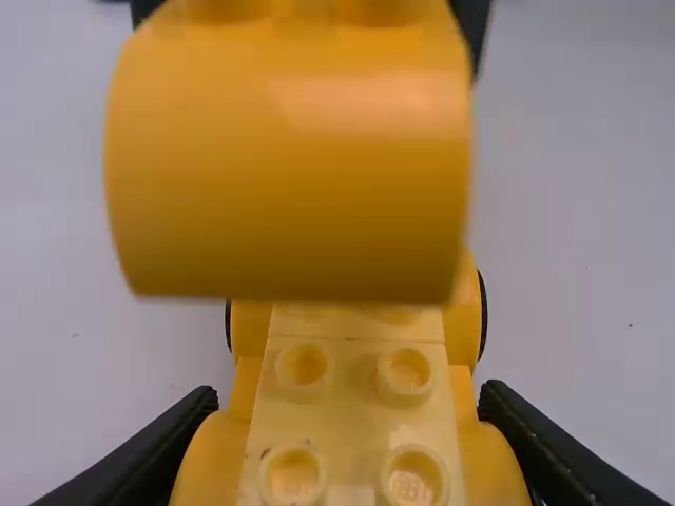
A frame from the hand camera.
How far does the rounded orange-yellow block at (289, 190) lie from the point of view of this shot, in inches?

Maybe 1.4 in.

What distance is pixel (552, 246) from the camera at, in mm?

Its depth is about 144 mm.

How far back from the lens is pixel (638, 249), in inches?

About 5.6 in.

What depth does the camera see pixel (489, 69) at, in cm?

Maybe 24.1 cm.

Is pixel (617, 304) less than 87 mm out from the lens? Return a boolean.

false

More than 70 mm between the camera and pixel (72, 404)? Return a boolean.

true

